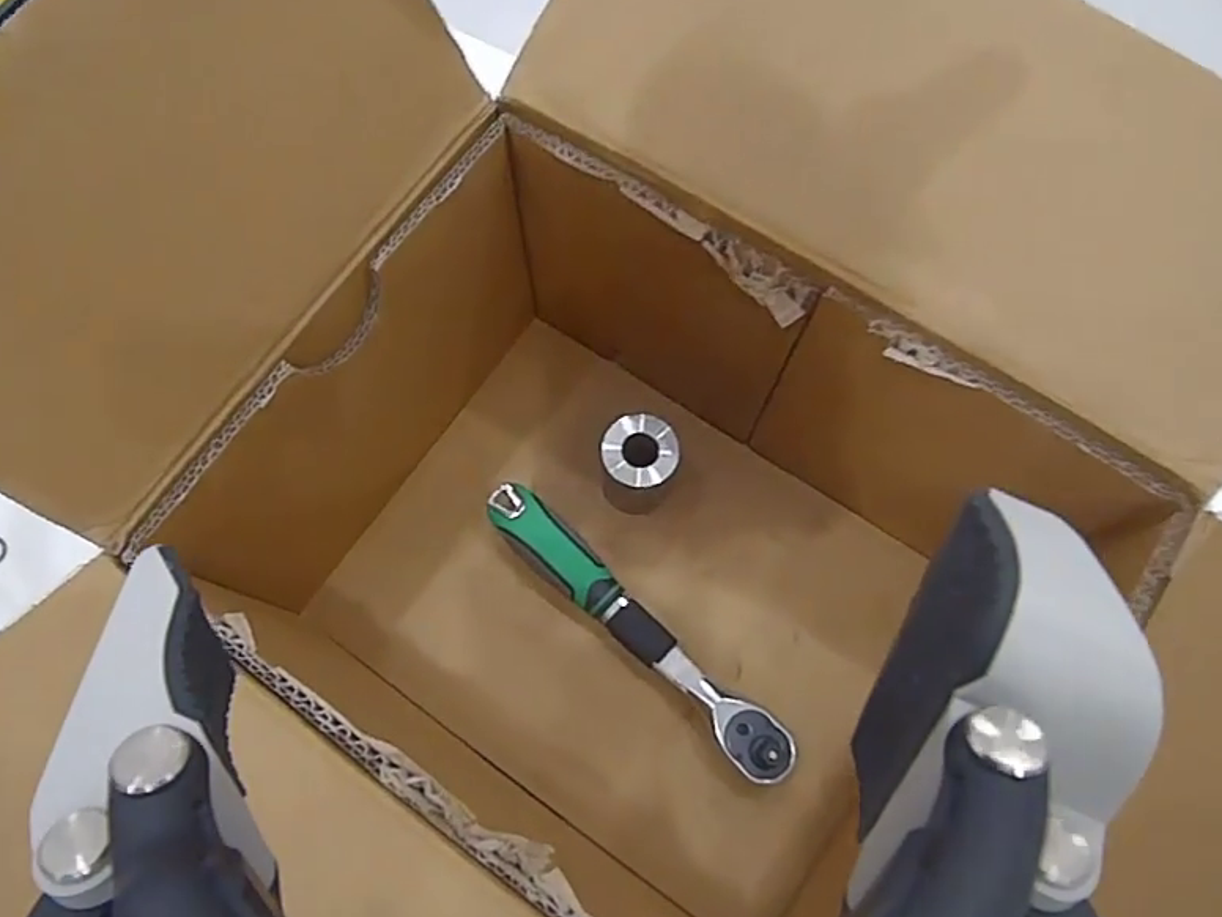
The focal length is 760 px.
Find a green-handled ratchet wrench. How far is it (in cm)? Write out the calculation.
Position in the image: (630, 629)
Endpoints: (496, 489), (786, 773)
Apparent span = sqrt((786 - 496)**2 + (773 - 489)**2) = 406 px
True span ~ 20.0 cm
Depth = focal length * true span / apparent span = 760 * 20.0 / 406 = 37.4 cm
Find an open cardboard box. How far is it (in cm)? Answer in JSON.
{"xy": [964, 156], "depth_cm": 26.4}
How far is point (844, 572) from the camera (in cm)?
40.5
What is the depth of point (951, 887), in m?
0.07
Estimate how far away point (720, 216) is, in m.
0.29
